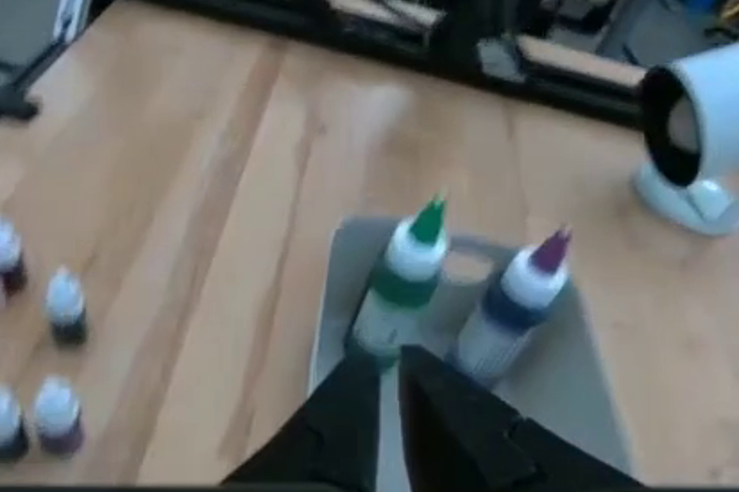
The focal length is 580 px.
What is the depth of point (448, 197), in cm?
48.3
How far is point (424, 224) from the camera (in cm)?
27.3
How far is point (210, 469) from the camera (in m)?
0.284
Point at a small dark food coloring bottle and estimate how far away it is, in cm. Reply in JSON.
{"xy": [56, 401], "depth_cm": 24.8}
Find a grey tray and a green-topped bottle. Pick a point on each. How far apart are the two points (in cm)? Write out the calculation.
Grey tray: at (553, 387), depth ≈ 30.6 cm
Green-topped bottle: at (407, 274), depth ≈ 28.2 cm
Gap in the image plane ≈ 10.0 cm
Depth gap = 30.6 - 28.2 = 2.4 cm
Distance = √(gap in the image plane² + depth gap²) = √(10.0² + 2.4²) = 10.3 cm
